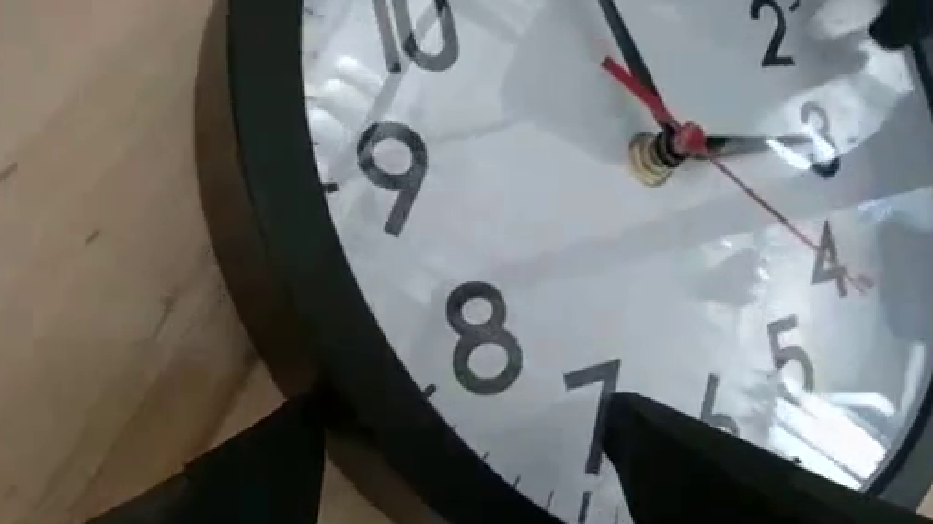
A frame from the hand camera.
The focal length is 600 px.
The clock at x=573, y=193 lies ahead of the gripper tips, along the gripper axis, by 0.046 m.
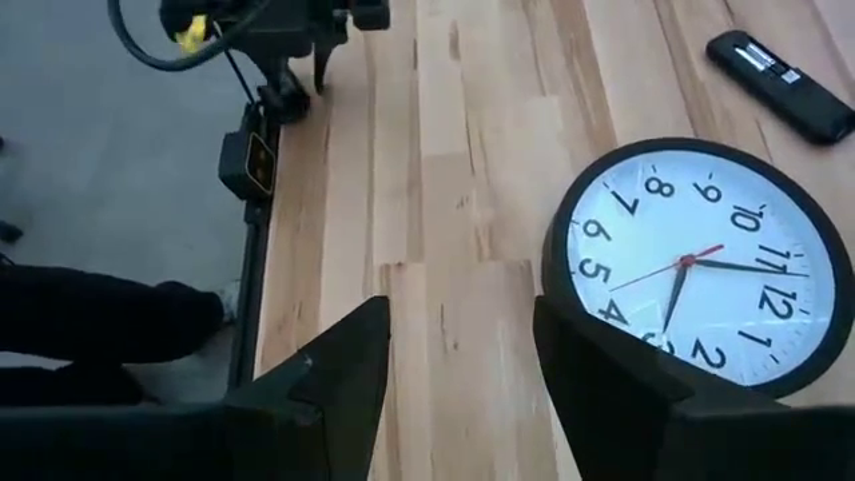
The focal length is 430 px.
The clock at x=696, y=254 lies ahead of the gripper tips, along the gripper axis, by 0.206 m.
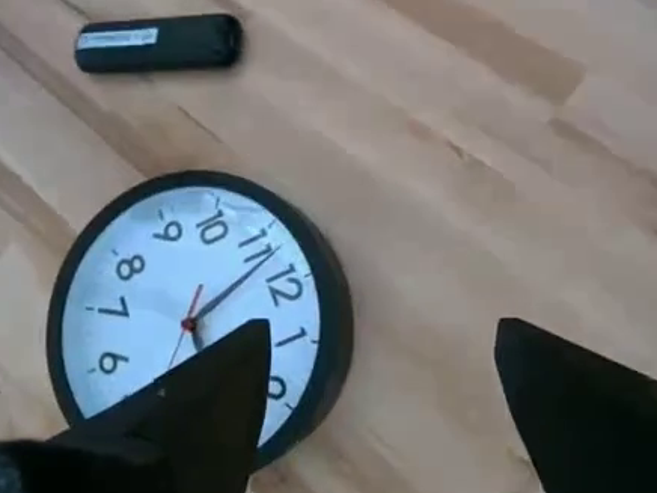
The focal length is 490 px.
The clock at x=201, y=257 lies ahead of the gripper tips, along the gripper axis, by 0.213 m.
